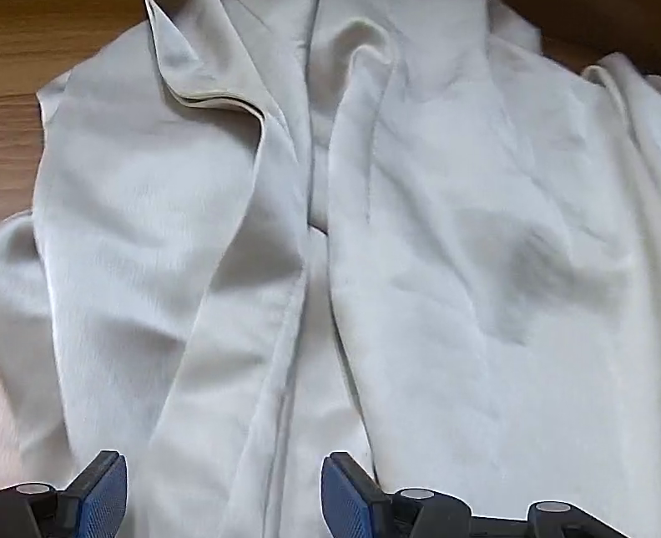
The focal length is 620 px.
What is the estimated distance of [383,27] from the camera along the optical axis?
0.883ft

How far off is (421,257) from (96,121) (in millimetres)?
120

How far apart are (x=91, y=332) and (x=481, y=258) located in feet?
0.452

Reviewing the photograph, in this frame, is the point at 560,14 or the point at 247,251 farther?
the point at 560,14

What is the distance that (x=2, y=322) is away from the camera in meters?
0.160

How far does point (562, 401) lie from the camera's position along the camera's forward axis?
20.8 centimetres

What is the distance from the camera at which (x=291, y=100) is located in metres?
0.226

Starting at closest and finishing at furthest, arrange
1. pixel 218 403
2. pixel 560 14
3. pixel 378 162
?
pixel 218 403
pixel 378 162
pixel 560 14

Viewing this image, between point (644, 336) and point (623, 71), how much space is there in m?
0.215

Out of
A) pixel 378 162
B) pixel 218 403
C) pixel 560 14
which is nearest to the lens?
pixel 218 403

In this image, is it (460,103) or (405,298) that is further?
(460,103)

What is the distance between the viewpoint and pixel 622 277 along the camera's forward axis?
0.816 ft

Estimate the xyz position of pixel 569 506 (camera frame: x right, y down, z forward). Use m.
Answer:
(0.042, 0.039, 0.096)

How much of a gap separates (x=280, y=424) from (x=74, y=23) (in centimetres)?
19.6

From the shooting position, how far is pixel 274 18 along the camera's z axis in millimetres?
254

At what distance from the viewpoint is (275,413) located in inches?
6.65

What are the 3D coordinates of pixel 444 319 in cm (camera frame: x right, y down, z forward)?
(3.8, 1.6, 20.4)

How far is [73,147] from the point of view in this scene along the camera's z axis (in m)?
0.191

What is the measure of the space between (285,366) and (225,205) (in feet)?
0.187

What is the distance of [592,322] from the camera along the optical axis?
0.762ft

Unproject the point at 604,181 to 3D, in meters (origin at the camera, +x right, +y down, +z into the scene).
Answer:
(0.133, -0.043, 0.281)

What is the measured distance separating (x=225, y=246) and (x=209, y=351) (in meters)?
0.035
